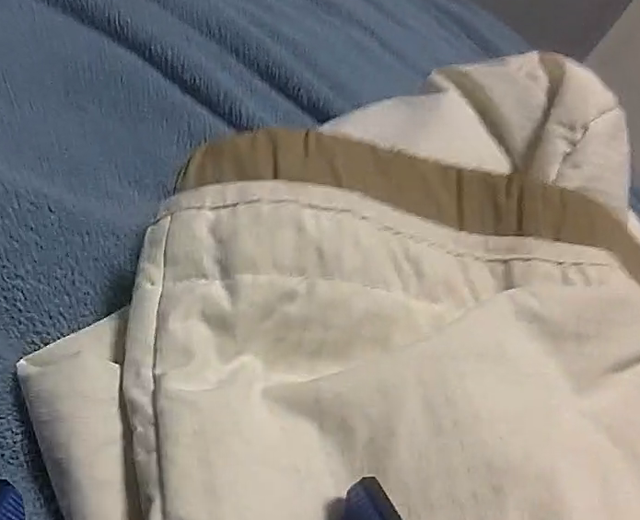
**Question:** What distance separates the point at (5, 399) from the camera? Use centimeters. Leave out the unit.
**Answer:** 11.7

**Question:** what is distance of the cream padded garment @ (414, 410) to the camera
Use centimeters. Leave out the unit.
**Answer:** 14.1

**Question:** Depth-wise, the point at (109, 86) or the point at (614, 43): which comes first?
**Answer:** point at (109, 86)

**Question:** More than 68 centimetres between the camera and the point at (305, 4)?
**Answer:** no

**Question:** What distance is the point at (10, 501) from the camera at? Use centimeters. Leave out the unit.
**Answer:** 8.4

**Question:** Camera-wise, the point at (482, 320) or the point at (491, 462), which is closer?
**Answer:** point at (491, 462)

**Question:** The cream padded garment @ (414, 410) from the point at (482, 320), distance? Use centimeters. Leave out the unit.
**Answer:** 4.6

